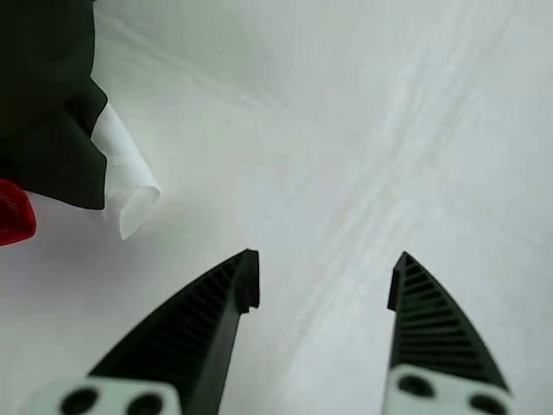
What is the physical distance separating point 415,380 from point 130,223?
159 millimetres

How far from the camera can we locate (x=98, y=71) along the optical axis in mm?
198

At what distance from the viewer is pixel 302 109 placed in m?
0.199

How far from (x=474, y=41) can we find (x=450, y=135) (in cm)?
4.5

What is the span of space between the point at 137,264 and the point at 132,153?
0.067 m

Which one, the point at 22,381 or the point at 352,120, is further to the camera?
the point at 22,381

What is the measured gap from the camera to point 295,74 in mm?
195

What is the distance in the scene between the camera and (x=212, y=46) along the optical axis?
193 millimetres

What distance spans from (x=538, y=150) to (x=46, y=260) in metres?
0.272

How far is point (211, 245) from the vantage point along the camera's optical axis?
21.7 centimetres

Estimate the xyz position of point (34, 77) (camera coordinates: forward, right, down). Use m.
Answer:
(0.152, -0.094, -0.051)

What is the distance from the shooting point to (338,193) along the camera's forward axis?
0.208 meters

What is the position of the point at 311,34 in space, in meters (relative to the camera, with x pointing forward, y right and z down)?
(0.190, 0.017, -0.085)

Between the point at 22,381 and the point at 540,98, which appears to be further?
the point at 22,381

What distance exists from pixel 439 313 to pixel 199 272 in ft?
0.486

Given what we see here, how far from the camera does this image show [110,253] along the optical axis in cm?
21.9

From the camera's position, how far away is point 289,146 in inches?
8.01

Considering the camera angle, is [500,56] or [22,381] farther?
[22,381]

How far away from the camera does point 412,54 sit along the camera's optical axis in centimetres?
19.1

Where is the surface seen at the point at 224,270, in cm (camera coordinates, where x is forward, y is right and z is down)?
(12.3, -1.6, 1.9)

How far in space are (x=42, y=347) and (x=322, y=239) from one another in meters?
0.179
